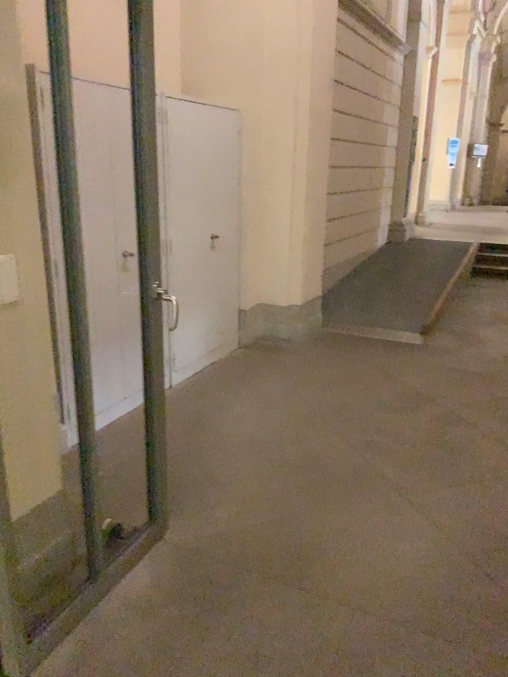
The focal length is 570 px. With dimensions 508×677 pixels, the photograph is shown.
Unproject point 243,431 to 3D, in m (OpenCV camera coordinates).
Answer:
(-0.07, 0.55, 3.30)

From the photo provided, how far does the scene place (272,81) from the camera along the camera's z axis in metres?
4.43

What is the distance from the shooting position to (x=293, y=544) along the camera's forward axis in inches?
91.3

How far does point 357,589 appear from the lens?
2.08m

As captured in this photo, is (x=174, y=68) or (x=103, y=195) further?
(x=174, y=68)

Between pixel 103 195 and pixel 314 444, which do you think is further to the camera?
pixel 314 444

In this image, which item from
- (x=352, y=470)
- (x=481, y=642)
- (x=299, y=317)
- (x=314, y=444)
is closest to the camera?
(x=481, y=642)

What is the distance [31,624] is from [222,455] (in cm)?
132

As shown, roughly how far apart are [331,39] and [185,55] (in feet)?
3.84

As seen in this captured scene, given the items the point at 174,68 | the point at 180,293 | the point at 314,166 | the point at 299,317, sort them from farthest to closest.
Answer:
1. the point at 299,317
2. the point at 314,166
3. the point at 174,68
4. the point at 180,293

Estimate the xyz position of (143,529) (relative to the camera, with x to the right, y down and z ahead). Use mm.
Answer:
(-449, 771, 2268)

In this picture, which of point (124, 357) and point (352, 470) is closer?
point (124, 357)

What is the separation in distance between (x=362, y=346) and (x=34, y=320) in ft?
11.3

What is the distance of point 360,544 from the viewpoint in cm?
233

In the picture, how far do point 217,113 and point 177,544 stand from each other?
9.71ft

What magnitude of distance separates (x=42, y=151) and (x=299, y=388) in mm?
2561

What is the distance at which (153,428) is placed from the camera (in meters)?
2.23

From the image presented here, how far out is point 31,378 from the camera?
1.86 meters

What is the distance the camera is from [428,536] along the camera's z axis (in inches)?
93.9

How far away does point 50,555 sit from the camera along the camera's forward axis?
2.03 meters

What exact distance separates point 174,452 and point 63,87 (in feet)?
6.52

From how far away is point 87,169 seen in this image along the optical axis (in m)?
1.69

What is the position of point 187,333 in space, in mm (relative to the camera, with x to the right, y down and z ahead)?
(-478, -23, 4023)
